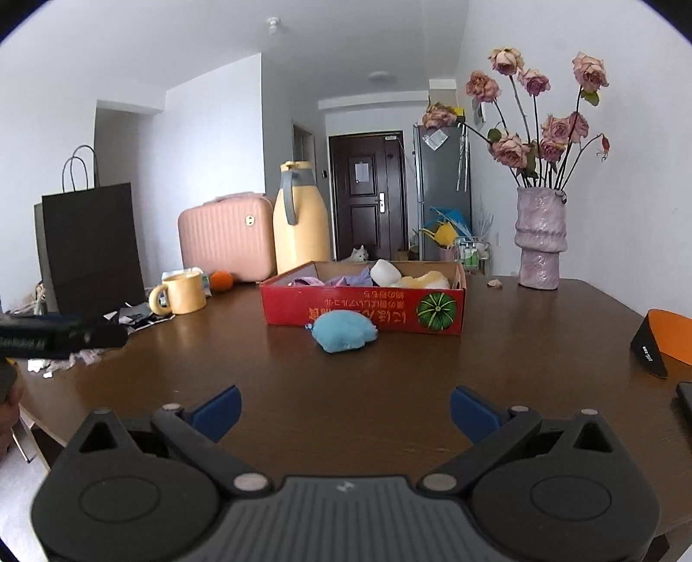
- How far back from the lens is the surface at (531, 87), in centimeters?
- 41.5cm
- Which is the more distant of the surface at (450, 91) and the surface at (175, 447)?
- the surface at (450, 91)
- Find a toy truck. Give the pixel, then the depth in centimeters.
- I don't see the toy truck anywhere in the frame.
- Which is nearer to us in this shot, the yellow mug or the surface at (161, 103)?
- the yellow mug
- Locate the red cardboard box and estimate the distance from the camera (centimeters).
- (363, 311), 47.8cm
